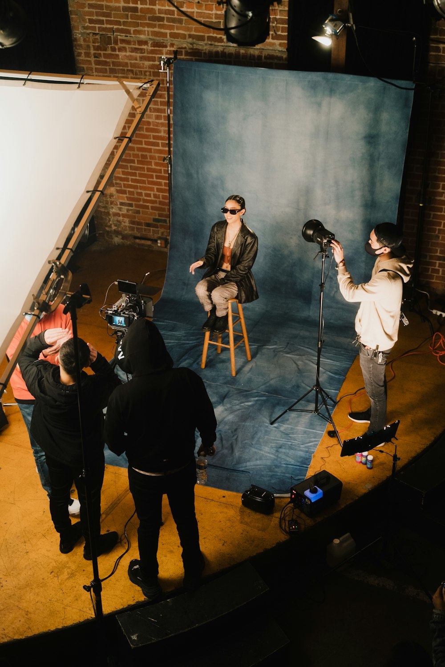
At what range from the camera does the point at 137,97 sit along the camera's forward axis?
7.55ft

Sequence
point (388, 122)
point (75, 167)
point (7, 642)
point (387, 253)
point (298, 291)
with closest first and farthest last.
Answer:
1. point (75, 167)
2. point (7, 642)
3. point (387, 253)
4. point (388, 122)
5. point (298, 291)

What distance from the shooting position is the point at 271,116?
17.7ft

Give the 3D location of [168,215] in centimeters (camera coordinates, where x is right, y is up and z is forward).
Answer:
(-65, 141, 707)

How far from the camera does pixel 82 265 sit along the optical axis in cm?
695

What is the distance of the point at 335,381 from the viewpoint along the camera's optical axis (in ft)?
16.1

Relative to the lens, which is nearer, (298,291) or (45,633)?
(45,633)

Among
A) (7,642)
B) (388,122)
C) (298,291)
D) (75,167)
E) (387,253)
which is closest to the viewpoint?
(75,167)

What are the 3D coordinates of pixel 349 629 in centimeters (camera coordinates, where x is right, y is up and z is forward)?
(68, -160, 318)

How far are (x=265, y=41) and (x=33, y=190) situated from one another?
4.35 meters

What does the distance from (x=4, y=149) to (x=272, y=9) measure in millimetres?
4205

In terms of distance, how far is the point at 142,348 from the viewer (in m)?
2.60

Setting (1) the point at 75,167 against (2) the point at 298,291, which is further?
(2) the point at 298,291

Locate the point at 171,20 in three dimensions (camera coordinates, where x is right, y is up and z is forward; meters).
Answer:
(-0.52, 3.19, 6.00)

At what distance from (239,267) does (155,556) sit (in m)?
2.56

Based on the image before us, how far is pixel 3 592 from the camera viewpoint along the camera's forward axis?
316cm

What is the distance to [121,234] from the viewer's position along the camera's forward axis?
745 centimetres

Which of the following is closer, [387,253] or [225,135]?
[387,253]

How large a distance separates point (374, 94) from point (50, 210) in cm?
373

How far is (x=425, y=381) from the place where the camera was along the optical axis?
15.9 ft

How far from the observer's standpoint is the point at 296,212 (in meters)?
5.59

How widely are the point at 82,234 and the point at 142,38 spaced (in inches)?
195

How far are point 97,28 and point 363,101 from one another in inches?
124
